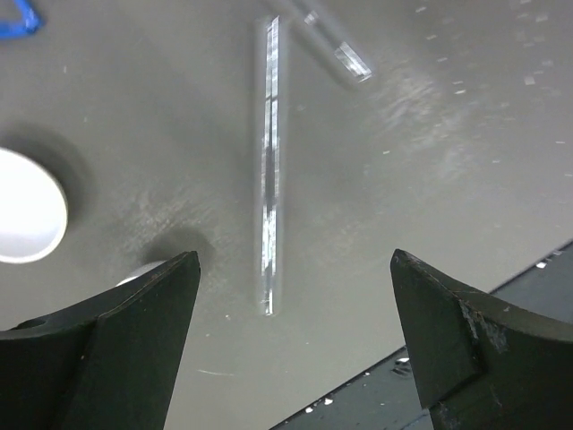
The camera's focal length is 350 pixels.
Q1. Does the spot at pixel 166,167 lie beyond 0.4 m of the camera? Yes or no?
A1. no

